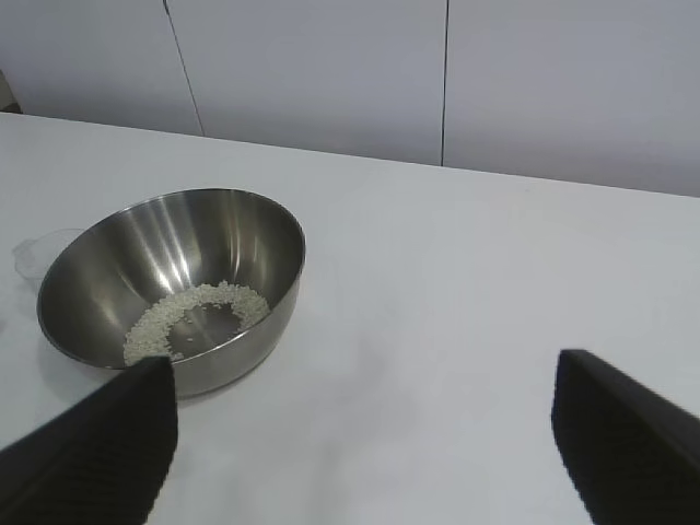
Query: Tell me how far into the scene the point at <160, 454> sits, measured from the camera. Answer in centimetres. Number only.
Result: 11.3
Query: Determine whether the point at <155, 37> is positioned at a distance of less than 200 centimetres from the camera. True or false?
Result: True.
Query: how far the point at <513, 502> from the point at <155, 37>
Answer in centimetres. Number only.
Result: 73.3
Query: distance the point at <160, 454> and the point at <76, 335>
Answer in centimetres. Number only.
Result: 38.2
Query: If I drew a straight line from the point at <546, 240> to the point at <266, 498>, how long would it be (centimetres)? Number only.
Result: 39.3
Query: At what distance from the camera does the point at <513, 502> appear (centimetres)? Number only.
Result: 38.0
